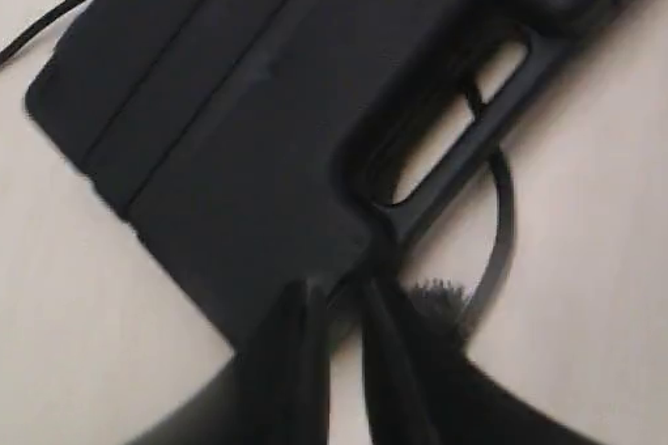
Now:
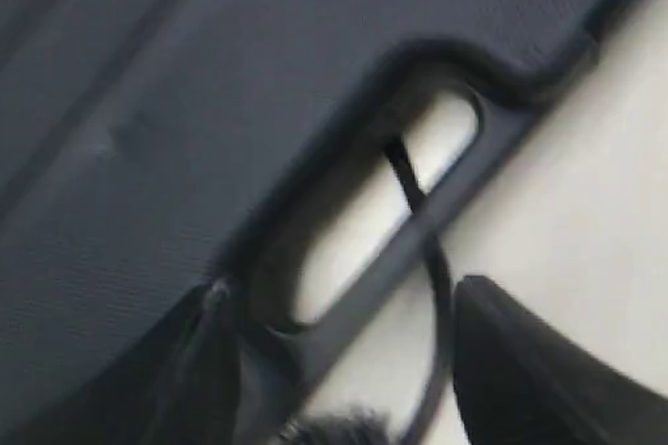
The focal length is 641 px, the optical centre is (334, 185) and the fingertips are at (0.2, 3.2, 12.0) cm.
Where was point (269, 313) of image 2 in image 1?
[376, 199]
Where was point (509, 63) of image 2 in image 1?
[547, 0]
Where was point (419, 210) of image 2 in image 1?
[481, 116]
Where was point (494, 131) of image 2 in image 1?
[540, 56]
